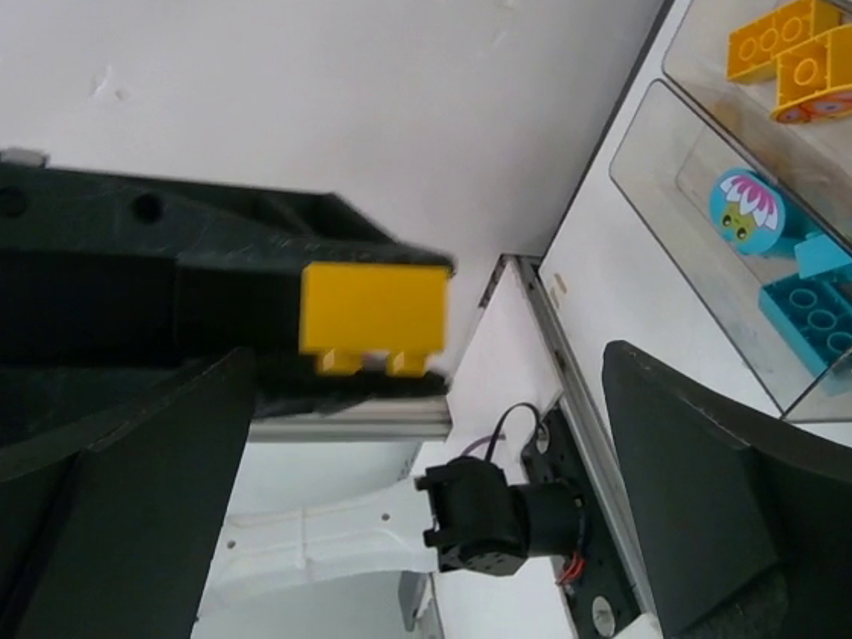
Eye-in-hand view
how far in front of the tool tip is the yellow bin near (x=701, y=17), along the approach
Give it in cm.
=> Something like 35.3 cm.
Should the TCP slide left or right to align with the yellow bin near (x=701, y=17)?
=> Right, that's it.
